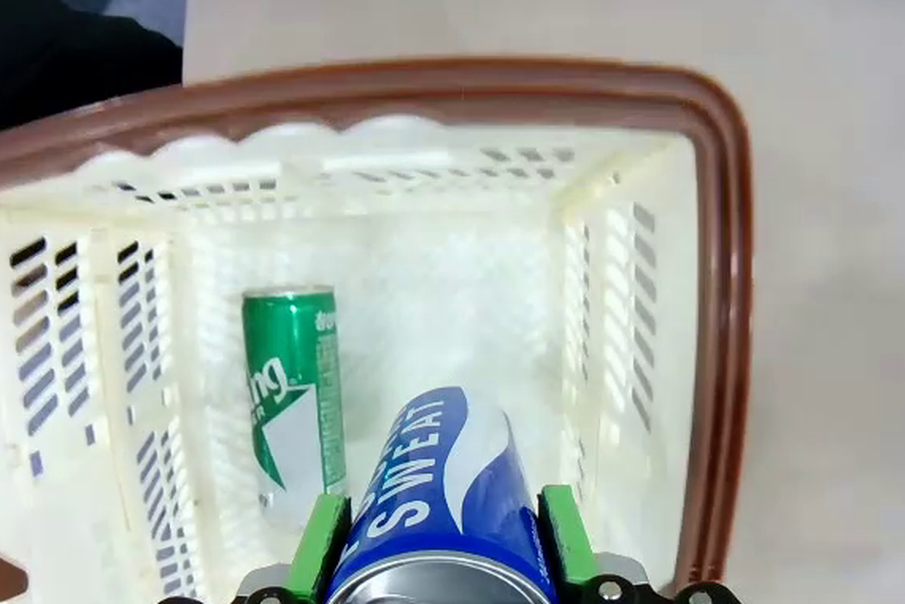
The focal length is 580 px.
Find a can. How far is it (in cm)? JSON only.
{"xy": [291, 323], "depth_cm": 28.5}
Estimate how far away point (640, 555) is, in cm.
18.9
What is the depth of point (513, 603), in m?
0.102
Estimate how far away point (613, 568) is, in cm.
11.3
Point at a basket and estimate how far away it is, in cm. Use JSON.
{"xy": [527, 228], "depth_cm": 32.2}
